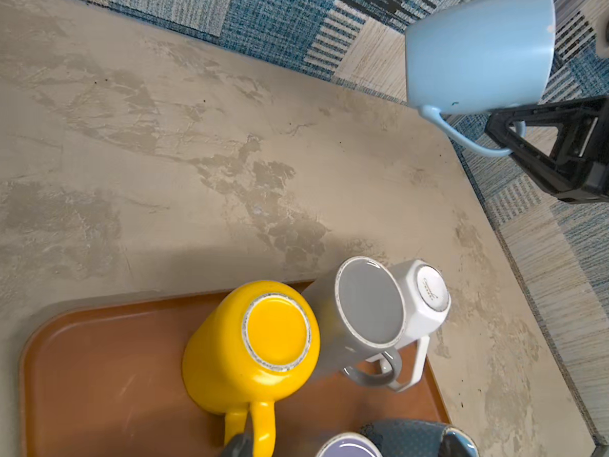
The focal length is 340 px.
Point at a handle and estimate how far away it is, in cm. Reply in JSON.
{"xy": [383, 377], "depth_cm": 33.8}
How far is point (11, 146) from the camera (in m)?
0.282
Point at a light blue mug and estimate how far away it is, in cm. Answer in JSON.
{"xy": [478, 50], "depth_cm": 25.6}
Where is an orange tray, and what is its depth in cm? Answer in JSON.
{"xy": [119, 439], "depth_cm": 24.4}
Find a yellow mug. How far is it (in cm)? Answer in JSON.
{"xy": [253, 349], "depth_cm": 22.3}
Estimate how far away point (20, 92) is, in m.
0.303
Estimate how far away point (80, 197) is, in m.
0.297
